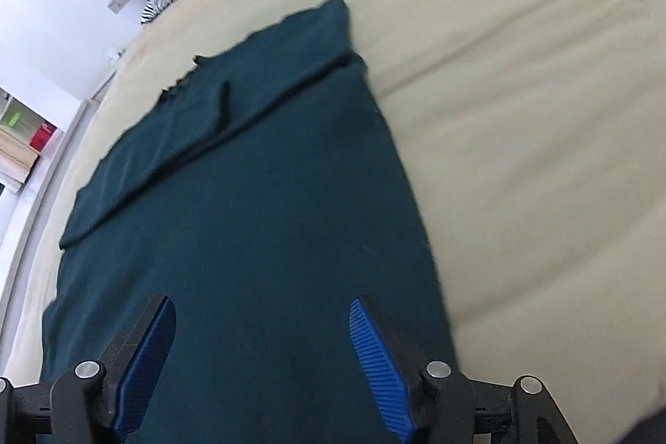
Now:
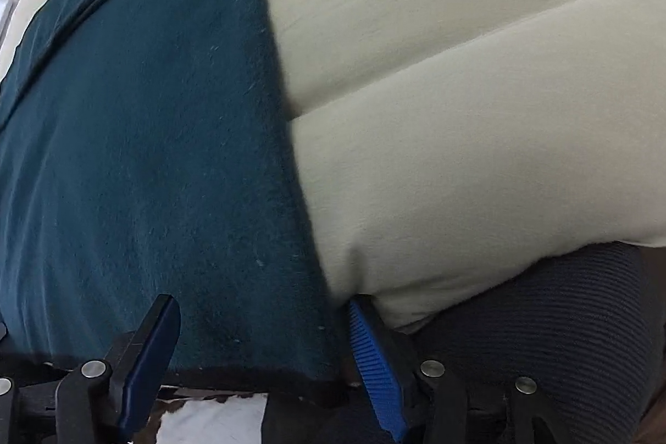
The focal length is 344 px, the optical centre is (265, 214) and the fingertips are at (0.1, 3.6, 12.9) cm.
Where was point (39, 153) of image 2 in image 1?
[126, 289]
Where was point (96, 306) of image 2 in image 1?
out of view
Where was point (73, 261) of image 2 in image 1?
[176, 428]
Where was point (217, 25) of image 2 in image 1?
[369, 224]
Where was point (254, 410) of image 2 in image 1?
out of view
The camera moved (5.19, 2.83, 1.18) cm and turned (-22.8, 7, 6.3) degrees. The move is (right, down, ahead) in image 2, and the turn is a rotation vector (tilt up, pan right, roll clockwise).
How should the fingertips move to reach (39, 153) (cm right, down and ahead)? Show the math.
Same point in image 1: (126, 289)
Lens distortion: too large to triangulate
Depth ≈ 25.4 cm
Right of the camera ≈ -20.2 cm
Down from the camera ≈ -5.4 cm
Offset = (right, down, depth) − fingertips = (-20.2, -5.4, 25.4) − (0.1, 3.6, 12.9) = (-20.3, -9.0, 12.5) cm
Would the fingertips close on that exact spot? no
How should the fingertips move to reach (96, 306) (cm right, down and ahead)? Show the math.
Same point in image 1: out of view, so can't triangulate
Depth ≈ 18.3 cm
Right of the camera ≈ -10.2 cm
Down from the camera ≈ 5.5 cm
Offset = (right, down, depth) − fingertips = (-10.2, 5.5, 18.3) − (0.1, 3.6, 12.9) = (-10.3, 1.9, 5.4) cm
Would the fingertips close on that exact spot? no
